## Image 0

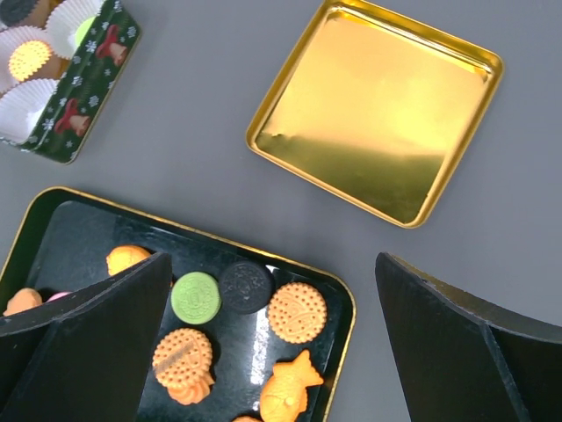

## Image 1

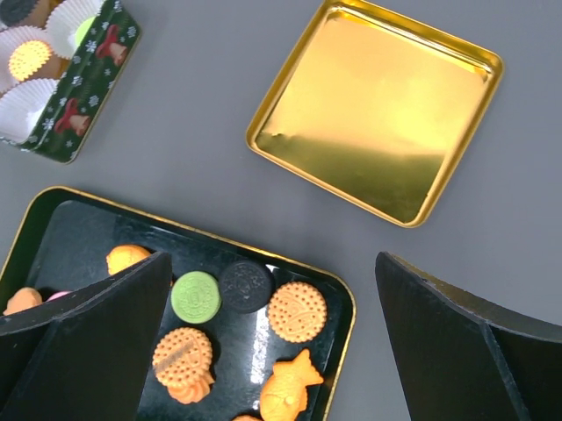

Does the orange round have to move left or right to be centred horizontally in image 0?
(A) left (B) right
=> B
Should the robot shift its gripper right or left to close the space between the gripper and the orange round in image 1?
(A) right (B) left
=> B
